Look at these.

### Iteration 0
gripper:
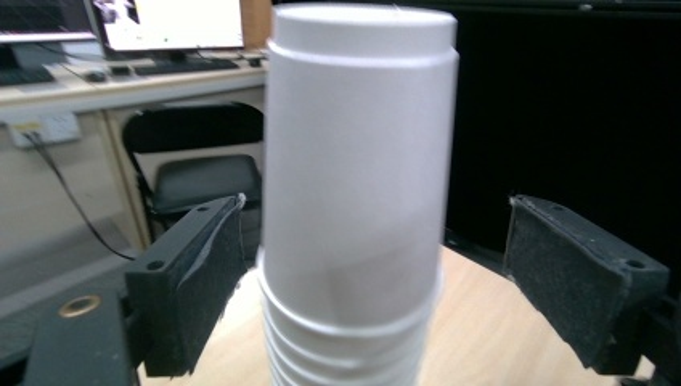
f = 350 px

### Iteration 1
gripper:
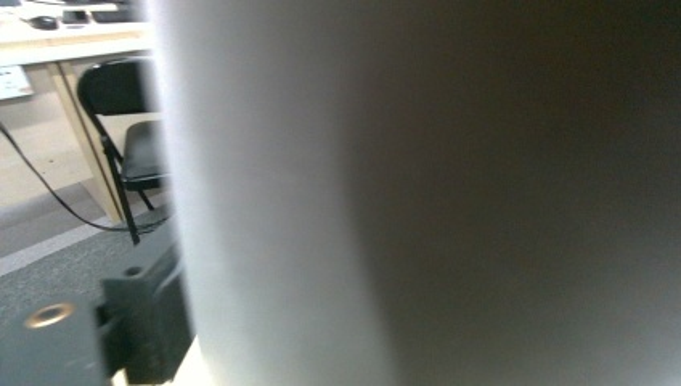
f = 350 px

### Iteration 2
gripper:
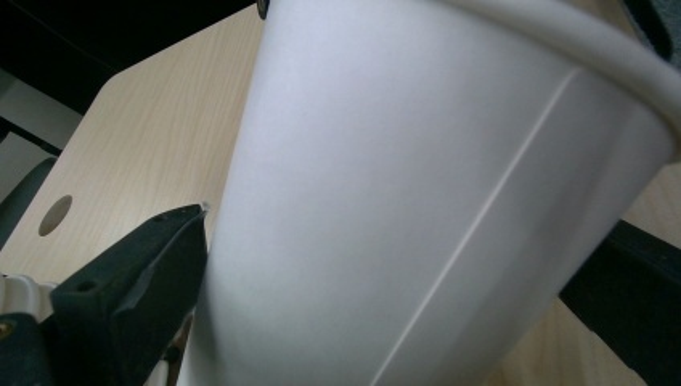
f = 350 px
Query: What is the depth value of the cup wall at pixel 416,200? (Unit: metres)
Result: 0.057 metres.
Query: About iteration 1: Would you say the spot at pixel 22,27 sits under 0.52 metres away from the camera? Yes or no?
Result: No.
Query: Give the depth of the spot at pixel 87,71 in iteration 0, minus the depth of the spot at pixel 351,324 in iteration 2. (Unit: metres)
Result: 1.299 metres.
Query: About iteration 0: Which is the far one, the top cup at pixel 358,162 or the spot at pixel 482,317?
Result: The spot at pixel 482,317.
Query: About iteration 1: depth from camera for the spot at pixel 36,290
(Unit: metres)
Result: 1.162 metres.
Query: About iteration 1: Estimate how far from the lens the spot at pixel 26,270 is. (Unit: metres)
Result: 1.216 metres.
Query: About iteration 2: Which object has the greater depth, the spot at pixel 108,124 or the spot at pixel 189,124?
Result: The spot at pixel 108,124.
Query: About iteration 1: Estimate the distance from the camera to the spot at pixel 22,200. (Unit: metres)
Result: 1.164 metres.
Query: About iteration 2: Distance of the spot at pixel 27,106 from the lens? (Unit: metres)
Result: 1.233 metres.
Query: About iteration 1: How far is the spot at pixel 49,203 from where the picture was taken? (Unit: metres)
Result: 1.445 metres.
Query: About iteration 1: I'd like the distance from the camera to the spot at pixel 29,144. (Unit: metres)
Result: 1.110 metres.
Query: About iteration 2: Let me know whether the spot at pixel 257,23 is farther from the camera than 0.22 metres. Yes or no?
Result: Yes.
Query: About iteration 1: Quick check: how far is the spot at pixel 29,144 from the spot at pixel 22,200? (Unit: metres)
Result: 0.204 metres.
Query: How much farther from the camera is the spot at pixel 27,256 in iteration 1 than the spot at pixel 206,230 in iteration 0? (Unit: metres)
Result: 1.187 metres.
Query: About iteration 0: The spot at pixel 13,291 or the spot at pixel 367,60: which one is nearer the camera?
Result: The spot at pixel 367,60.
